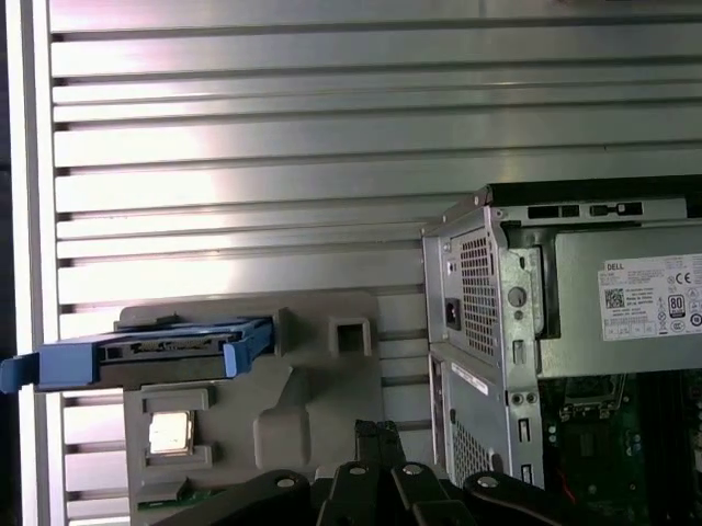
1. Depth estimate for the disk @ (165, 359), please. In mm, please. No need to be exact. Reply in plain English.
The disk @ (165, 359) sits about 220 mm away.
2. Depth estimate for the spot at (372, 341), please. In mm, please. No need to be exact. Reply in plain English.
The spot at (372, 341) sits about 372 mm away.
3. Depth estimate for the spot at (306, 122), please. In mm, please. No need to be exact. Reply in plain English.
The spot at (306, 122) sits about 382 mm away.
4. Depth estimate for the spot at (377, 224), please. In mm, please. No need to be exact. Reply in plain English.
The spot at (377, 224) sits about 382 mm away.
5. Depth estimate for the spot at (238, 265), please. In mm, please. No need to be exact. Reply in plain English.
The spot at (238, 265) sits about 375 mm away.
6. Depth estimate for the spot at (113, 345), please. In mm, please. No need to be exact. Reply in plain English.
The spot at (113, 345) sits about 222 mm away.
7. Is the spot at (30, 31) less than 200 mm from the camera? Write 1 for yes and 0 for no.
0
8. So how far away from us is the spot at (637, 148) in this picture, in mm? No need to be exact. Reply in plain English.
The camera is 395 mm from the spot at (637, 148).
